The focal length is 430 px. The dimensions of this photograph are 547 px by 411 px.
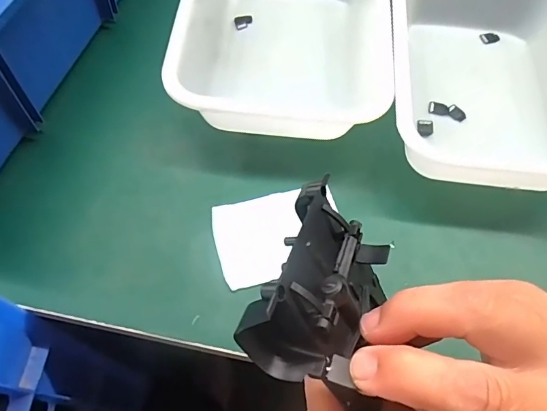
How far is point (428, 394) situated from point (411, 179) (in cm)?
25.2

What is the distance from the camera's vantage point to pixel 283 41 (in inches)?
17.54

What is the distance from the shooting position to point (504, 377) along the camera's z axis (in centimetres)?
14.3

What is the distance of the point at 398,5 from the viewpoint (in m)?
0.39

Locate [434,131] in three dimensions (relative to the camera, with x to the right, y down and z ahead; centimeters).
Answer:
(15.0, -6.9, 39.9)

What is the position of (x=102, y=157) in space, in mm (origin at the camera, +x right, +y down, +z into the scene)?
(-150, -43, 382)

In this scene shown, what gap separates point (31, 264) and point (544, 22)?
0.54 meters

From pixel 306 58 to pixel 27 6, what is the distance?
9.51 inches

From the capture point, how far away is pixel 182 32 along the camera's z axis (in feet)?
1.20

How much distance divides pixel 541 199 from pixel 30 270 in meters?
0.42

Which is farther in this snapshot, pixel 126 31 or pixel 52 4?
pixel 126 31

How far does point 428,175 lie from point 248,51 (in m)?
0.22

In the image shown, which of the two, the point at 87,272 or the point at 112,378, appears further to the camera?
the point at 112,378

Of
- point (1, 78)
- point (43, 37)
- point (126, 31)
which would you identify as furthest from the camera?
point (126, 31)

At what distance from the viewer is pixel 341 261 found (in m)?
0.17

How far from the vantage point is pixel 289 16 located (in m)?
0.46

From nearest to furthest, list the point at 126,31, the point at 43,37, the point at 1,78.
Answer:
1. the point at 1,78
2. the point at 43,37
3. the point at 126,31

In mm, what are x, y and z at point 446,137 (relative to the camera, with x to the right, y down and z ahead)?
(158, -62, 393)

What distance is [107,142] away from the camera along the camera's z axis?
0.39 metres

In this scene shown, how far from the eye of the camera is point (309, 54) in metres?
0.43

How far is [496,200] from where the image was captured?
36.2 cm

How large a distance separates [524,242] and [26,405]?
1.329 feet

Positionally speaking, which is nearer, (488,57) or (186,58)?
(186,58)
